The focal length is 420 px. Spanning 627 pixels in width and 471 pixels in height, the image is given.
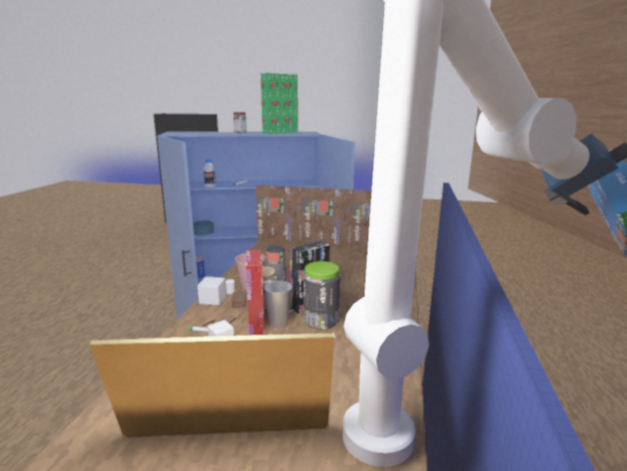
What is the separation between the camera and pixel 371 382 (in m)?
0.62

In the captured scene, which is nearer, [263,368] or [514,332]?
[514,332]

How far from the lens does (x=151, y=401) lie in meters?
0.64

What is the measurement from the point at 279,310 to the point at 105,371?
448mm

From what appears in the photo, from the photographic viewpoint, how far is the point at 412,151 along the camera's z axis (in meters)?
0.51

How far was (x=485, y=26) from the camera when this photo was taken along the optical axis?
496 mm

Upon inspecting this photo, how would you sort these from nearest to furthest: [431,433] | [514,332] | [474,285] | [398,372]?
1. [514,332]
2. [398,372]
3. [474,285]
4. [431,433]

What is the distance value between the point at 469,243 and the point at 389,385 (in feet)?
1.24

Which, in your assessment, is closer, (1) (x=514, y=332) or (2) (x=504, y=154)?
(1) (x=514, y=332)

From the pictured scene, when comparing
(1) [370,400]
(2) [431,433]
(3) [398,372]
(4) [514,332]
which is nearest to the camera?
(4) [514,332]

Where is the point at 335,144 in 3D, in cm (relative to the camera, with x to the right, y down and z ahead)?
(9.9, -40.9, 189.6)

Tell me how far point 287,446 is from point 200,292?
1.805 feet

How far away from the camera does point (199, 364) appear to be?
607 mm

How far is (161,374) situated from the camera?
2.010 ft

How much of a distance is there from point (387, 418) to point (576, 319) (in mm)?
2282

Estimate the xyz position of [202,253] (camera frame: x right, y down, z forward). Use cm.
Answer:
(-62.5, 10.2, 236.1)

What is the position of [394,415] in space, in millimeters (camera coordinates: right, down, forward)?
(123, 273, 638)

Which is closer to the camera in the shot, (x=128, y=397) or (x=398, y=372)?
(x=398, y=372)

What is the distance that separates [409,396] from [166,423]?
430 mm

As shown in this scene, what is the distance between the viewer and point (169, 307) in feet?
8.29

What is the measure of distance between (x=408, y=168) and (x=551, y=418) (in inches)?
11.86

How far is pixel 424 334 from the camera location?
23.29 inches

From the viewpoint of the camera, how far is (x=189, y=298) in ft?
6.47
